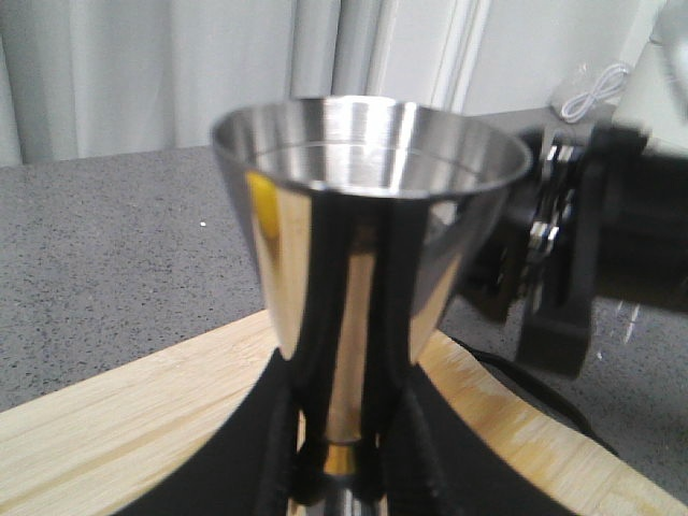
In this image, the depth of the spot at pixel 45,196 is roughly 45 centimetres.
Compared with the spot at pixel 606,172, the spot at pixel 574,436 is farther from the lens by 8 centimetres.
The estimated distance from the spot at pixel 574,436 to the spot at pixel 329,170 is 25 centimetres.
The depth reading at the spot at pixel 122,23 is 49 centimetres.
